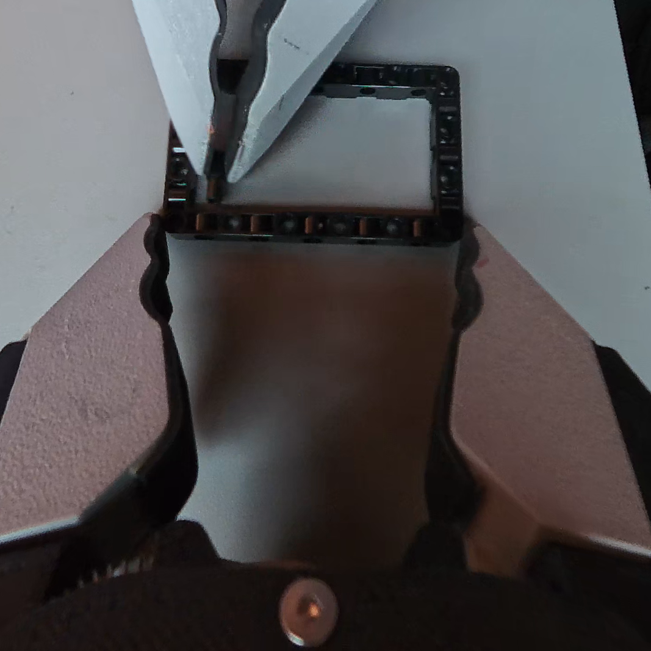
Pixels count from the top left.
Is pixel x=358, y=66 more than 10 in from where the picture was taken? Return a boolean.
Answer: false
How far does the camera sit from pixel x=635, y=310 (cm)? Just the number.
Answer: 15.1
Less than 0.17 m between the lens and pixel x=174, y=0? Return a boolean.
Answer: true
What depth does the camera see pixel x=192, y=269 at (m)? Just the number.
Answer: 0.146
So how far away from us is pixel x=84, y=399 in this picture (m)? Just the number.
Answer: 0.079
